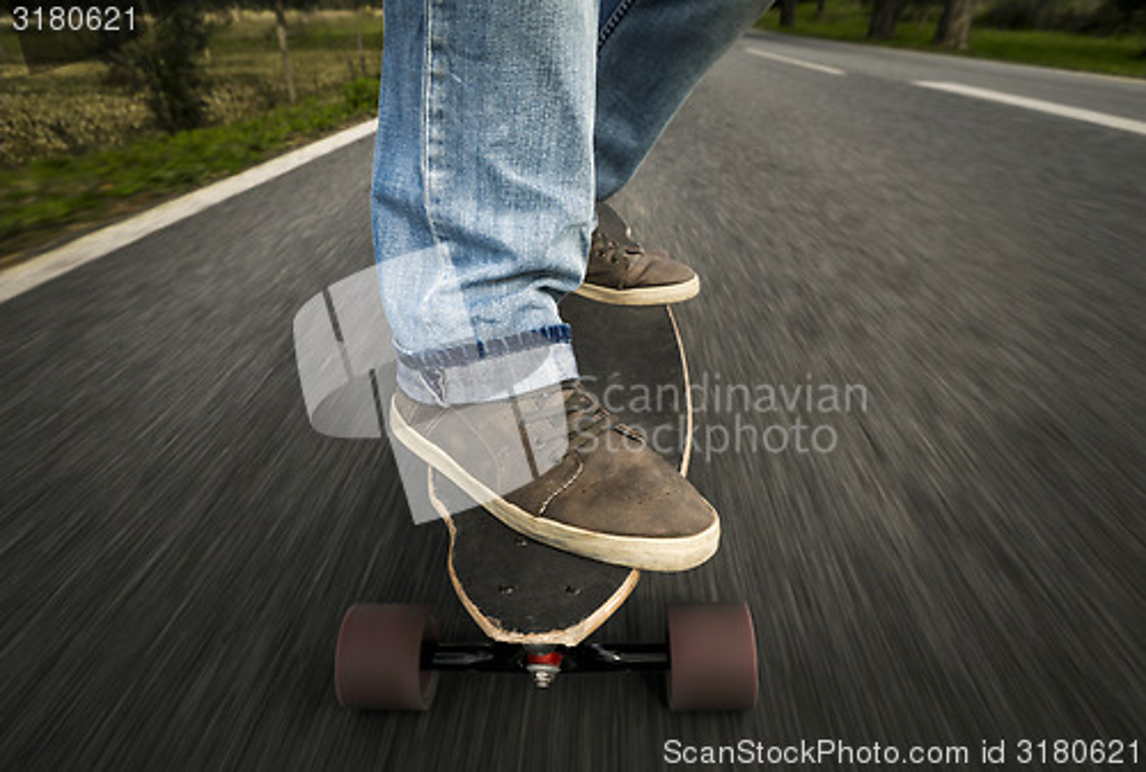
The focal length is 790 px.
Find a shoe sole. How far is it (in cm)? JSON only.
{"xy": [560, 530], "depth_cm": 57.0}
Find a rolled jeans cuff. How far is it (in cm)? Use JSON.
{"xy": [489, 367], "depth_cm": 63.4}
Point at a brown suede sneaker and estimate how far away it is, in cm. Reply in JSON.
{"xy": [564, 475], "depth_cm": 59.7}
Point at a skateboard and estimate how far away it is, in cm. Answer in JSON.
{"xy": [551, 580], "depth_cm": 55.0}
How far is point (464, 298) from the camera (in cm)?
62.5
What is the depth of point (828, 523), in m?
0.672
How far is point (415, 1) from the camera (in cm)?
54.2
